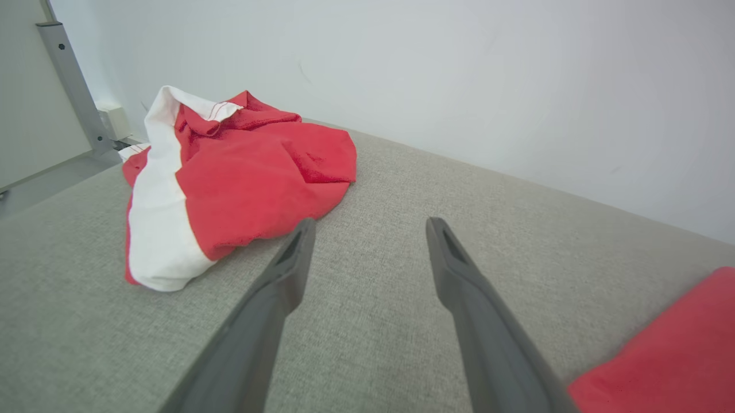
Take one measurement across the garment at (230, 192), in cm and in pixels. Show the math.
Physical size: about 15.2 cm
Edge pixels: (132, 186), (340, 200)
Apparent size = sqrt((340 - 132)^2 + (200 - 186)^2) = 208 px
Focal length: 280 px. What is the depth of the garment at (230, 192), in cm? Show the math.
Distance = focal length * physical size / apparent size = 280 * 15.2 / 208 = 20.5 cm
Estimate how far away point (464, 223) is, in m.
0.242
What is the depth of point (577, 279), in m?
0.206
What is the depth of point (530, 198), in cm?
29.9
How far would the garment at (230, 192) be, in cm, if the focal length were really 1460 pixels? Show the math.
Distance = focal length * physical size / apparent size = 1460 * 15.2 / 208 = 106.7 cm
